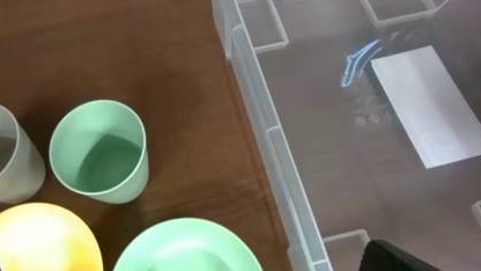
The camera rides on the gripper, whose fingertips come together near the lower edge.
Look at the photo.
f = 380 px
fingertip-to-cup at <97, 141> lateral offset - Left: 0.08 m.
the cup at <97, 141> forward distance from tips along the gripper's axis - 0.24 m.
distance from fingertips to the container at <385, 14> - 0.43 m.
